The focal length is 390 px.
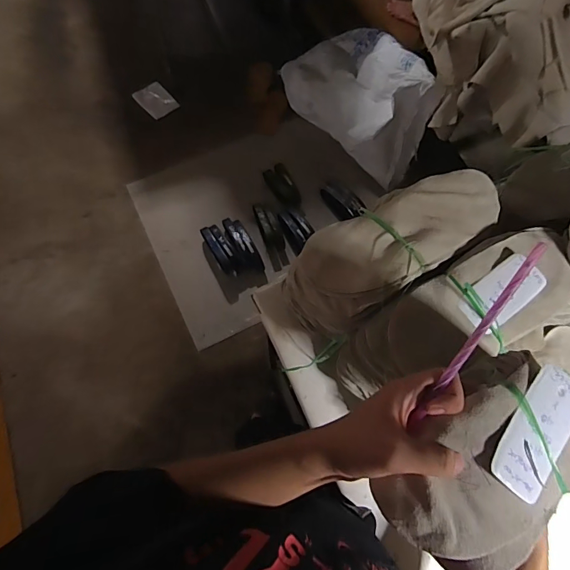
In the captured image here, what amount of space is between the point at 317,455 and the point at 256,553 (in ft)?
0.262

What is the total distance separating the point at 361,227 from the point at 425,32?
1356 millimetres

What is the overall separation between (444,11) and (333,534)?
1.574m

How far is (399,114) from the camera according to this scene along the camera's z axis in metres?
1.600

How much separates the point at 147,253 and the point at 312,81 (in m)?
1.041

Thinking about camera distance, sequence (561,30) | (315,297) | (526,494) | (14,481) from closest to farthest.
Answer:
(526,494) → (315,297) → (561,30) → (14,481)

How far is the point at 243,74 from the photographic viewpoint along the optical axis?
2.113 meters

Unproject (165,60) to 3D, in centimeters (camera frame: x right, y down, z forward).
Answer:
(-60.8, -114.4, 200.1)

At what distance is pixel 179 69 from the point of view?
201.8 cm

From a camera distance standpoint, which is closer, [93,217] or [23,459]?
[23,459]

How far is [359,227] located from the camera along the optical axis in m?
0.506

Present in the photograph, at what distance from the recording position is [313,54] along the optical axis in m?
1.831

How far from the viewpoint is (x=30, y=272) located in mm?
1693

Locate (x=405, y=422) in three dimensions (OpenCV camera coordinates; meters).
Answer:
(0.096, 0.109, 0.312)

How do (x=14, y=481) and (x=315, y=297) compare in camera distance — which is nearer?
(x=315, y=297)

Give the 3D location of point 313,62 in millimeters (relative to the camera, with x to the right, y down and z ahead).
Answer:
(129, -1012, 1783)

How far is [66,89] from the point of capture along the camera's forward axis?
6.493 ft

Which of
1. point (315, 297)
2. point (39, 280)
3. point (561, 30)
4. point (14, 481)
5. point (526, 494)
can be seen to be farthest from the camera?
point (39, 280)

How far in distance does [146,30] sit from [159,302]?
4.627 ft

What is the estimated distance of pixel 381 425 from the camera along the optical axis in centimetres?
30.2

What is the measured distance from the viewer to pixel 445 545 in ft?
0.939

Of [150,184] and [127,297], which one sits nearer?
[127,297]

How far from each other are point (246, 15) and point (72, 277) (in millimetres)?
1688
